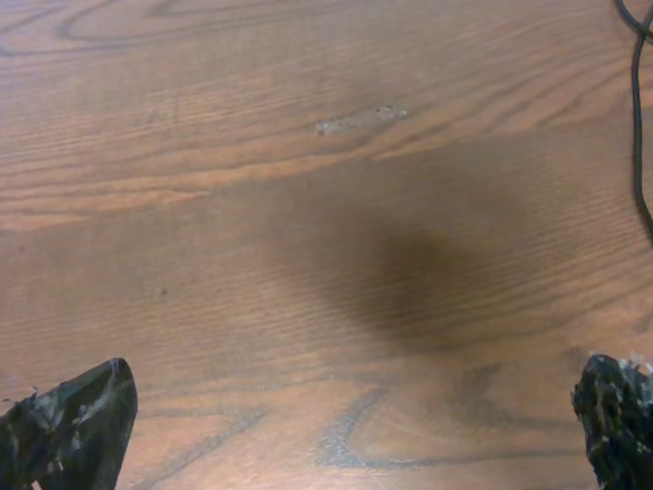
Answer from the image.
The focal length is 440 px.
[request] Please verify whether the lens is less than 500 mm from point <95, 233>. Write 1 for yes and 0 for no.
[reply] 1
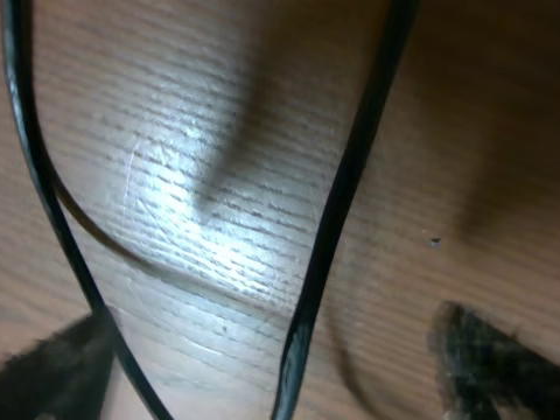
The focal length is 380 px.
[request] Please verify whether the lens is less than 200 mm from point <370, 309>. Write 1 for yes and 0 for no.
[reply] 1
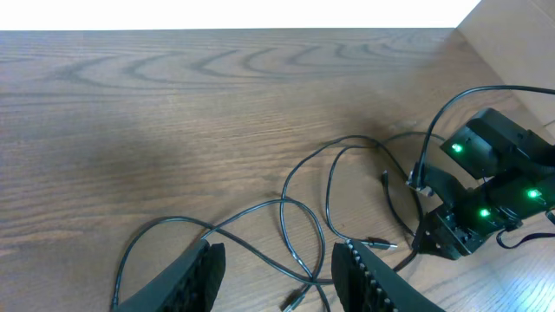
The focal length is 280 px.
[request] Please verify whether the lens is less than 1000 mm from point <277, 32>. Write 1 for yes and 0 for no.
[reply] 1
